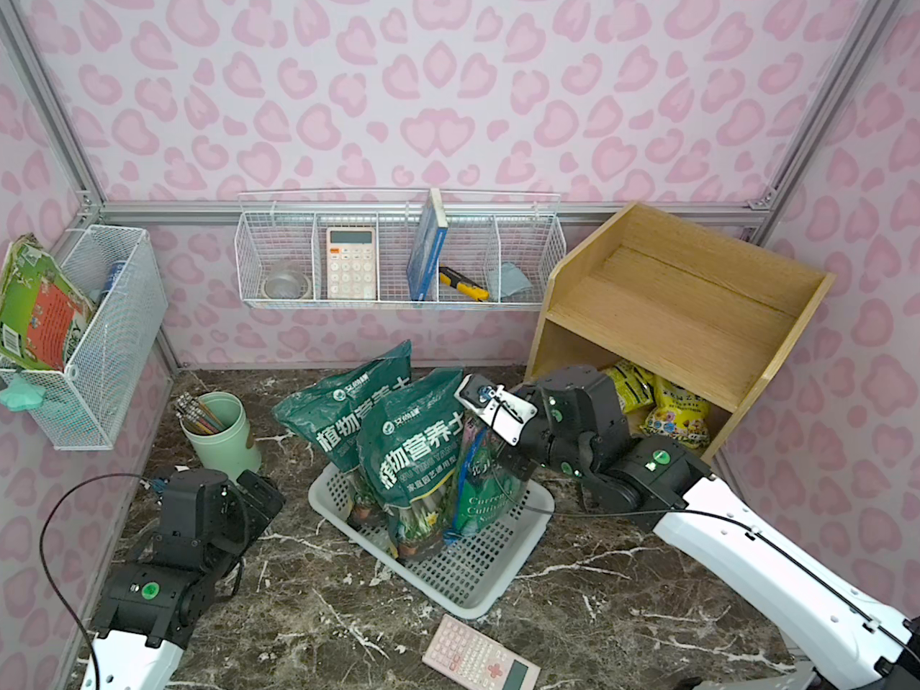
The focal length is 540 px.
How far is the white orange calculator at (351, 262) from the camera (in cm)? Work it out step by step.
Edge pixels: (351, 226), (351, 299)
True size ≈ 12.8 cm
Size in pixels = 299 - 226 = 73 px
Depth = focal length * true size / size in pixels = 540 * 12.8 / 73 = 94.7 cm
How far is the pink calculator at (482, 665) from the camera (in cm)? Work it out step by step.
Edge pixels: (468, 689), (497, 641)
True size ≈ 8.0 cm
Size in pixels = sqrt((497 - 468)^2 + (689 - 641)^2) = 56 px
Depth = focal length * true size / size in pixels = 540 * 8.0 / 56 = 77.1 cm
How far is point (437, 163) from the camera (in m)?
0.932
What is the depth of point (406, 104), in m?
0.859
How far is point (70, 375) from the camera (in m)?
0.702
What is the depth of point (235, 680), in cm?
81.4
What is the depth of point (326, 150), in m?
0.912
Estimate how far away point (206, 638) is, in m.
0.853
